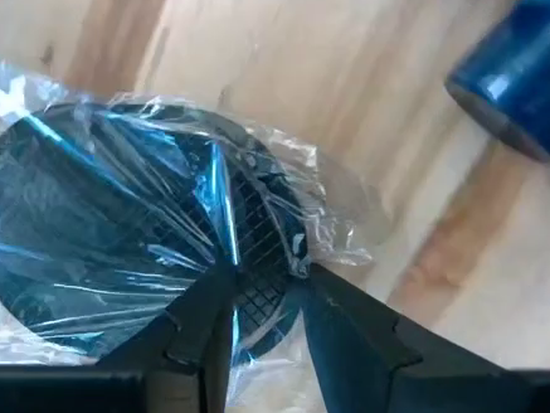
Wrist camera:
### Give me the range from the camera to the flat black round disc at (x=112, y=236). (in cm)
Approximately 10.8 cm.

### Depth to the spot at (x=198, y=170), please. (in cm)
It's about 10.3 cm away.

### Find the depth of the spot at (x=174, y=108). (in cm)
It's about 10.3 cm away.

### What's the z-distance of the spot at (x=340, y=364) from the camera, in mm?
I'd say 75 mm.

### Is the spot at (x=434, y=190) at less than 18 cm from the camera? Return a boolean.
true

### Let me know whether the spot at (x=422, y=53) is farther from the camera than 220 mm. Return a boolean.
false

